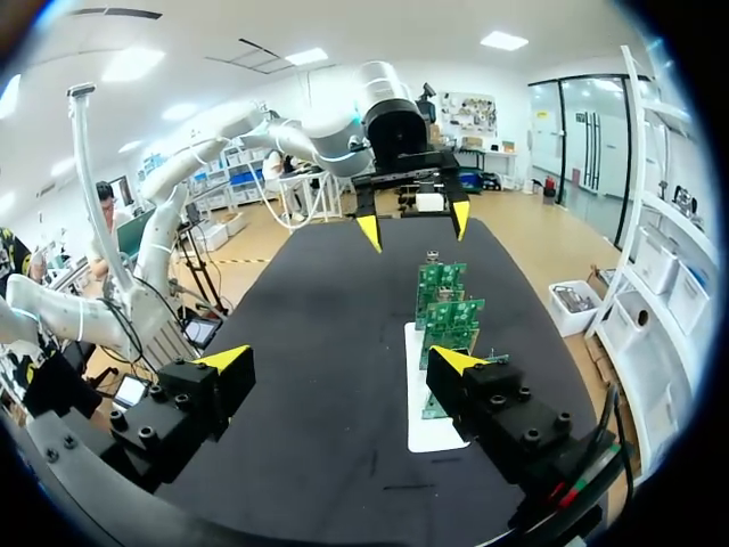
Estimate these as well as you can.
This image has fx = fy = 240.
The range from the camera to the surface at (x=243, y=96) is 346.2 cm.
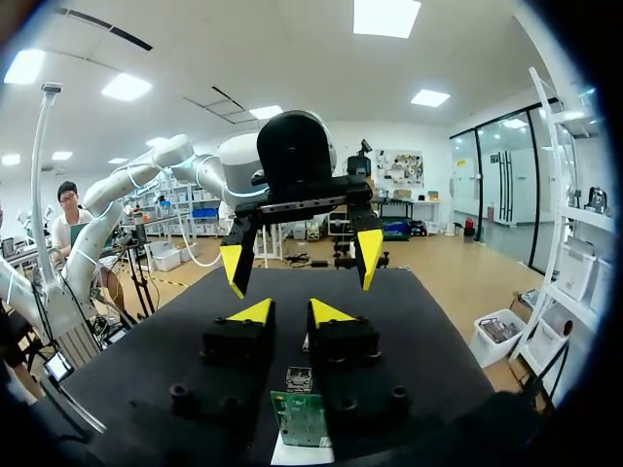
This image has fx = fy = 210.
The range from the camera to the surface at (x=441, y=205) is 366.8 cm.
